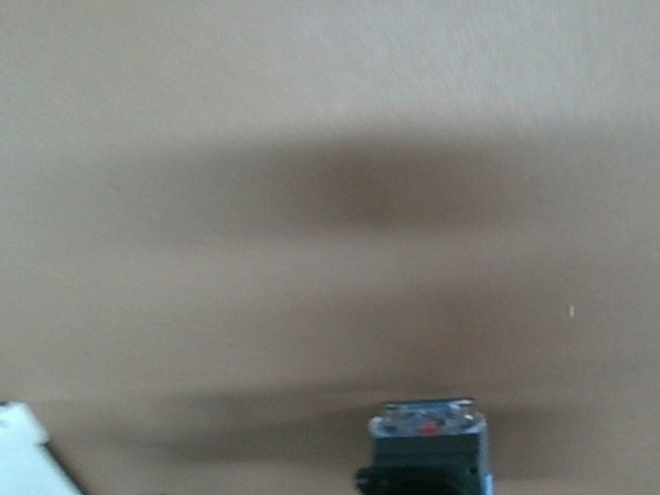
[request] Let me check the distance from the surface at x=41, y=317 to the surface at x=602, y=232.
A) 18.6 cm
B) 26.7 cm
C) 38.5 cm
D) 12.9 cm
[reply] A) 18.6 cm
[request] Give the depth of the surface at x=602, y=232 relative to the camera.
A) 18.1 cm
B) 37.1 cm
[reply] A) 18.1 cm
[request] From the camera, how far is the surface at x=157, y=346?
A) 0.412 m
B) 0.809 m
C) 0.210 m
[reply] C) 0.210 m
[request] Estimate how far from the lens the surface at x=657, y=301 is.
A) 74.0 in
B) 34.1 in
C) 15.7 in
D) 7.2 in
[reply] D) 7.2 in
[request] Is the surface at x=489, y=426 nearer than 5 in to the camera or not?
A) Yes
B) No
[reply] B) No
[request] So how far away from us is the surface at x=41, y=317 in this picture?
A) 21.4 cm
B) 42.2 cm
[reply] A) 21.4 cm
